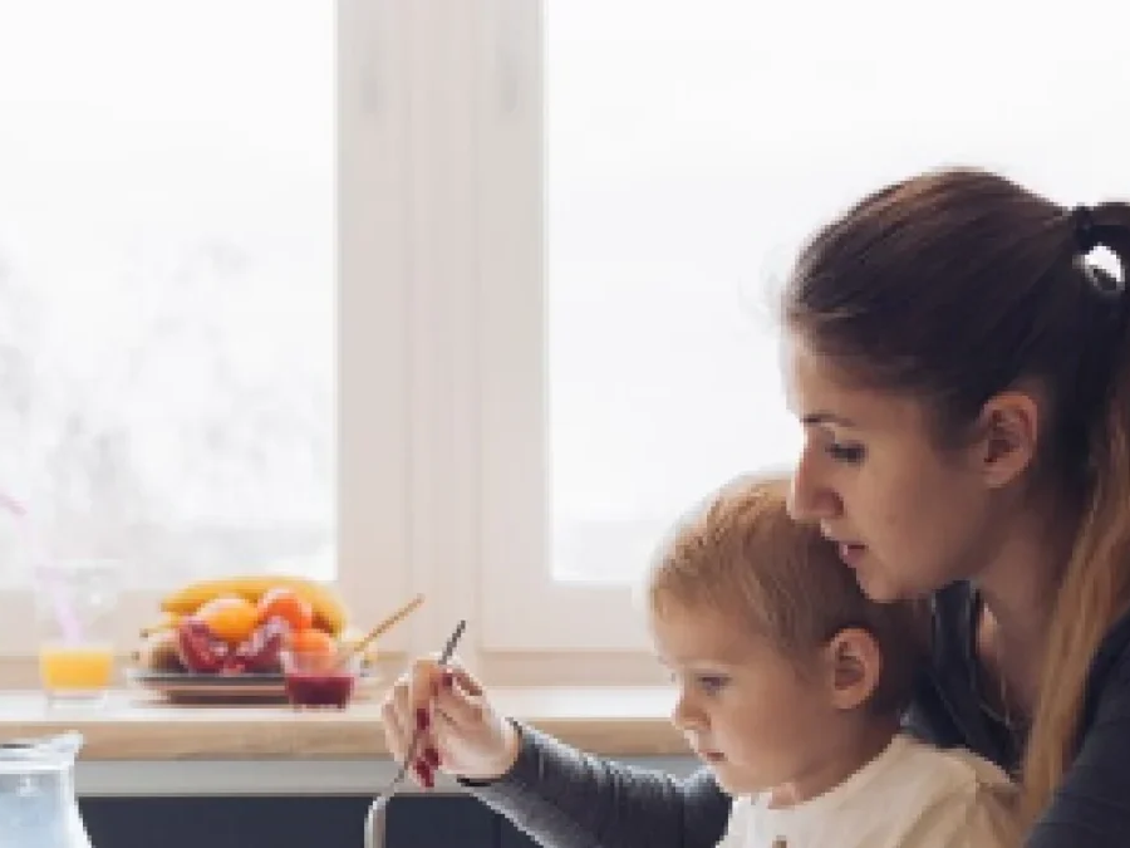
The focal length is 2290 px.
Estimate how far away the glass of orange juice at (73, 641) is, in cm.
248.4
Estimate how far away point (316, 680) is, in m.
2.32
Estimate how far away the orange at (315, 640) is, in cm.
233.0
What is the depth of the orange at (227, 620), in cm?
242.2
